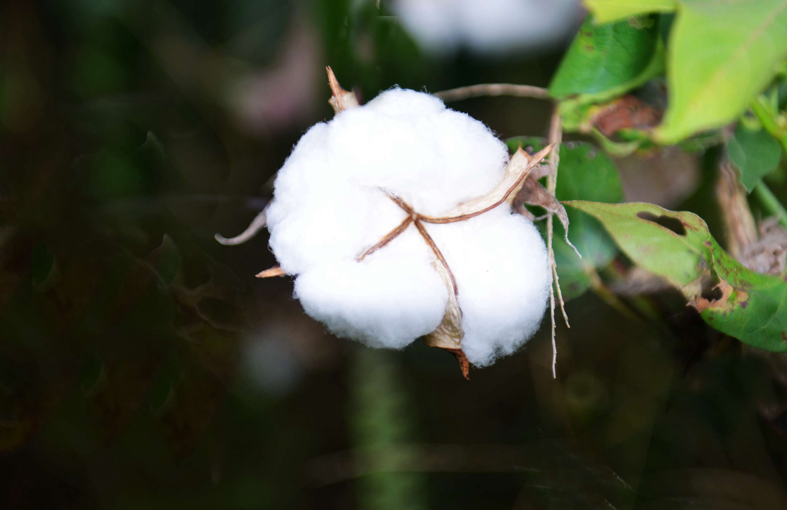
What is the Euclidean distance between the fluffy cotton lock at [405, 265] and the dried leaf fragment at [500, 189]? Reply in plain English. -> About 2.7 cm, straight-line.
Would a ruler show the fluffy cotton lock at [405, 265] as wider than 10 cm? Yes or no? -> No
How far does the camera sit from the dried leaf fragment at [500, 189]? Reply in plain English. -> About 12.2 cm from the camera.
